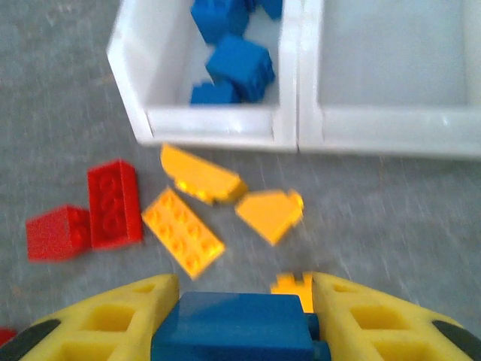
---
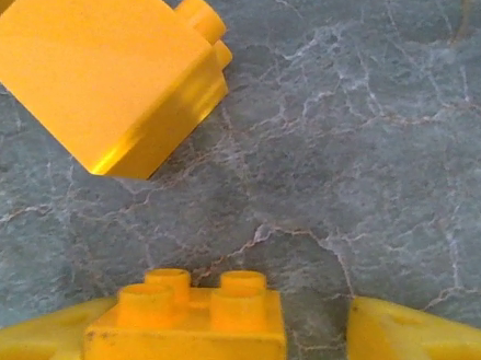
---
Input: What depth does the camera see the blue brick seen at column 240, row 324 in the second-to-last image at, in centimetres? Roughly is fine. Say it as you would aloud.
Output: seven centimetres
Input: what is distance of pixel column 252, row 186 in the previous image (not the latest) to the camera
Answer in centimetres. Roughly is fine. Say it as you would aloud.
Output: twenty-two centimetres
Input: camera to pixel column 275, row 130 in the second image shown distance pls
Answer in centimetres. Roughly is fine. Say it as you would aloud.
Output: ten centimetres
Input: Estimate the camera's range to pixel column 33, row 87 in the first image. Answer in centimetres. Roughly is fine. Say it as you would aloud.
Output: thirty-one centimetres
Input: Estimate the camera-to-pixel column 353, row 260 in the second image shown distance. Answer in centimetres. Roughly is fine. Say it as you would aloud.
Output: ten centimetres
